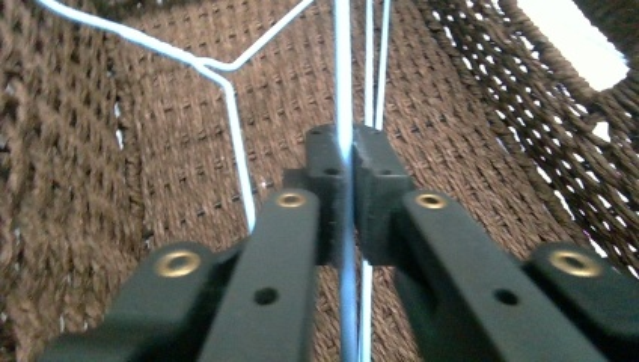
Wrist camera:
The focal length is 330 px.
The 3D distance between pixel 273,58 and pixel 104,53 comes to 0.113 m.
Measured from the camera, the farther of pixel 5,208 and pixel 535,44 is pixel 535,44.
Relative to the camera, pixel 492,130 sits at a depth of 0.235 m.
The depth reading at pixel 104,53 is 0.218 m.
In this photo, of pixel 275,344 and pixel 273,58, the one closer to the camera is pixel 275,344.
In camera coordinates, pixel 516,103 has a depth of 0.215 m.
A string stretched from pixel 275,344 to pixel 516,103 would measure 0.230 m.
